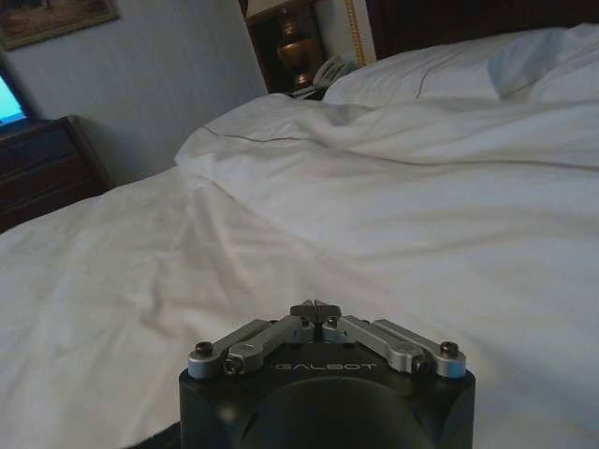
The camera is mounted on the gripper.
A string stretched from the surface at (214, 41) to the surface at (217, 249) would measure 291.1 cm.
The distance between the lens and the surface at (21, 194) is 234.8 cm.
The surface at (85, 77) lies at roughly 270.2 cm from the camera.
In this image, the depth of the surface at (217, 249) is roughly 60.1 cm.
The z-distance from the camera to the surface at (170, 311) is 46.5 cm.
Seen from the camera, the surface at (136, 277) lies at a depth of 55.6 cm.
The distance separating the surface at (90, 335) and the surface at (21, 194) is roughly 243.7 cm.
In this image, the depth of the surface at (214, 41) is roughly 299.6 cm.
